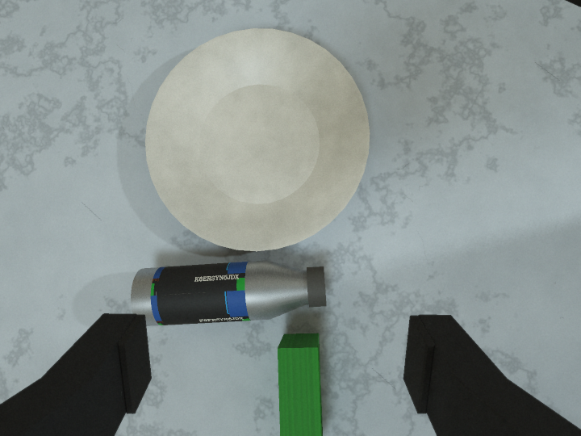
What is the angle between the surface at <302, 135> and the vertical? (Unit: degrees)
Roughly 90°.
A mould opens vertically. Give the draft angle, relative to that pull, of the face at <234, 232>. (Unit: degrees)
Roughly 60°.
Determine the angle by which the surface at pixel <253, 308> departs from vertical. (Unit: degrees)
Roughly 58°.
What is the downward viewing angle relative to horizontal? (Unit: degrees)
Roughly 84°.
